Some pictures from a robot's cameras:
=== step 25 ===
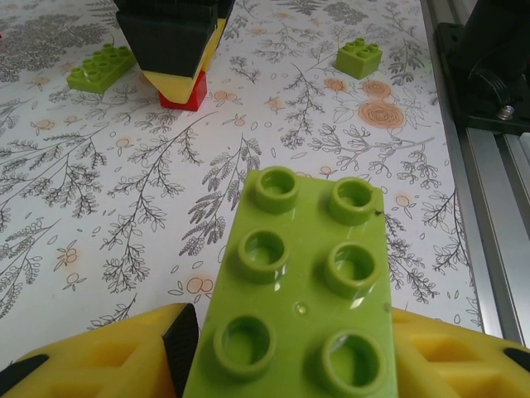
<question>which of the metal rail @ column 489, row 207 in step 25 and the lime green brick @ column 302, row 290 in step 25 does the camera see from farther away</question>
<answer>The metal rail</answer>
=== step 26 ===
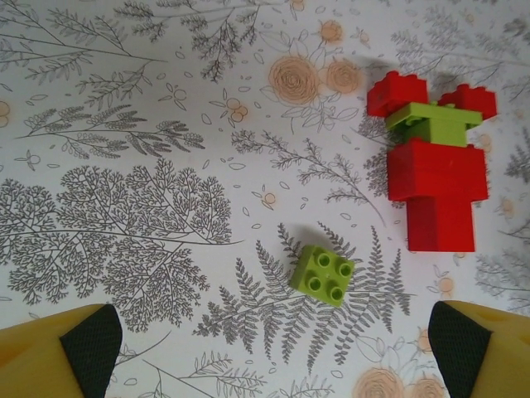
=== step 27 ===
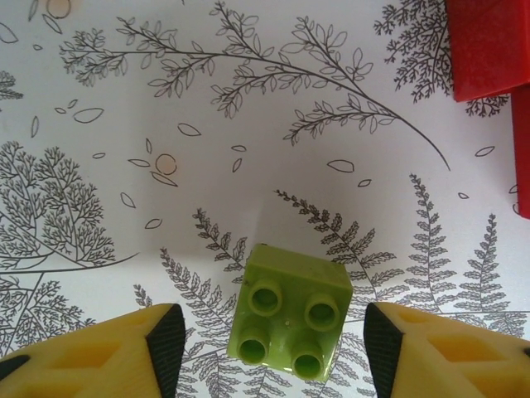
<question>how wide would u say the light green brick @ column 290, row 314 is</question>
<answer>1.2 inches</answer>
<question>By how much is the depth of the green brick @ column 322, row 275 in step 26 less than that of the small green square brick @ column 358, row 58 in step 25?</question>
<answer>3.6 inches</answer>
